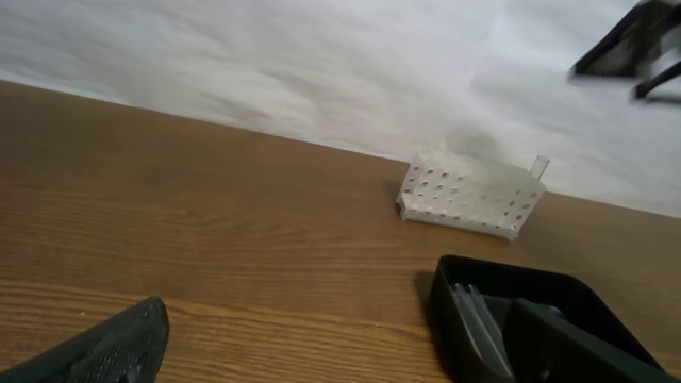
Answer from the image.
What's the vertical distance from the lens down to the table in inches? 9.9 inches.
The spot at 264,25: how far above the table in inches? 6.9 inches.
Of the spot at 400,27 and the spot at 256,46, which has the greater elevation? The spot at 400,27.
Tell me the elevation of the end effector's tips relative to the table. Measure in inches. 6.8 inches.
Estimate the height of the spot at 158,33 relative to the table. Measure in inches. 5.0 inches.
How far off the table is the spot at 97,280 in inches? 0.0 inches.
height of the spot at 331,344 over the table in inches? 0.0 inches.
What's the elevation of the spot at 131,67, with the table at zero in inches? 2.5 inches.
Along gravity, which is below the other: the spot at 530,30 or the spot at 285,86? The spot at 285,86.
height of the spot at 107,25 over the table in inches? 4.7 inches.
